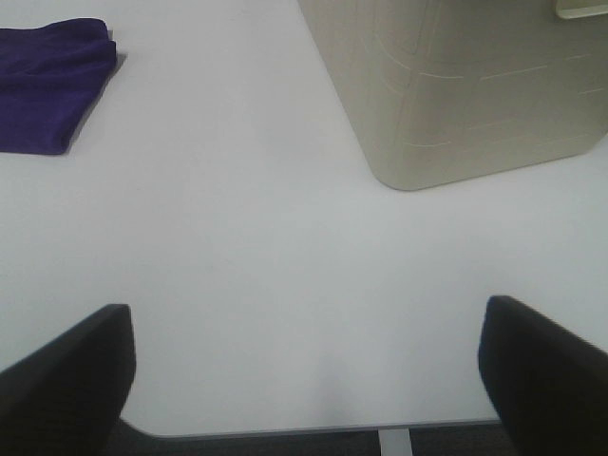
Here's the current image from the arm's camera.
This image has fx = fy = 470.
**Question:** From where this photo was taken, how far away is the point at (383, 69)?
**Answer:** 12.7 in

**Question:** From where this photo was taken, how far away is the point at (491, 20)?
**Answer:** 10.2 in

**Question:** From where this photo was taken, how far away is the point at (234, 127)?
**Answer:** 17.6 in

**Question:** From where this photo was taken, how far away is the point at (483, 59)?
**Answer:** 11.2 in

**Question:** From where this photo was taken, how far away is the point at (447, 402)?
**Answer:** 12.5 in

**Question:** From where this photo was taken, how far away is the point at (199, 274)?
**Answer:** 14.4 in

